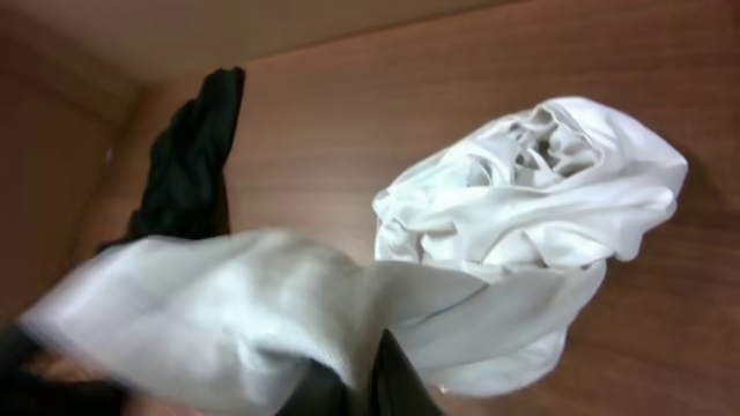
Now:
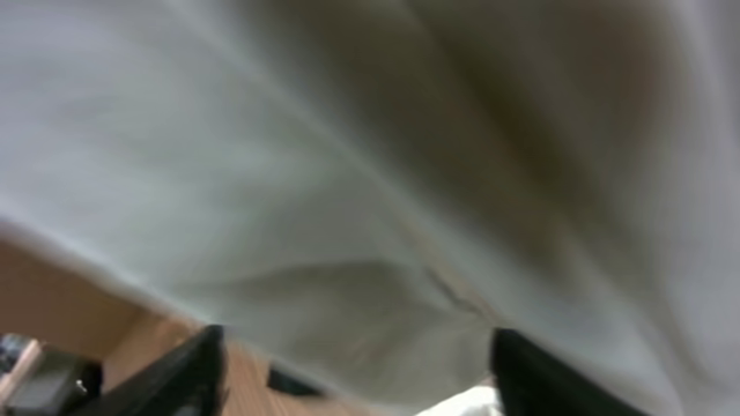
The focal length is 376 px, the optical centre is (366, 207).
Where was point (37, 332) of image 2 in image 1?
out of view
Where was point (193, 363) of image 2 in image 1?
on the gripper
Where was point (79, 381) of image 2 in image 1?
out of view
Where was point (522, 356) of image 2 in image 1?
on the gripper
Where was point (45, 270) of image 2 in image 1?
out of view
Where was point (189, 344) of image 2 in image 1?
on the gripper
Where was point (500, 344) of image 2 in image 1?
on the gripper
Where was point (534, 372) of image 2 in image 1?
on the gripper
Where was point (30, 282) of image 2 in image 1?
out of view
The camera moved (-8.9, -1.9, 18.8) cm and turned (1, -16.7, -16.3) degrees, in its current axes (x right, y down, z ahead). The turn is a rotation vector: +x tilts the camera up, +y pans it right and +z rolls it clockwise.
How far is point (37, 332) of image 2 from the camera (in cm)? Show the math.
Match in image 1: out of view, so can't triangulate
Depth ≈ 63.0 cm
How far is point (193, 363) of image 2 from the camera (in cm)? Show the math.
Match in image 1: it moves with the camera, so can't triangulate
Depth ≈ 7.6 cm
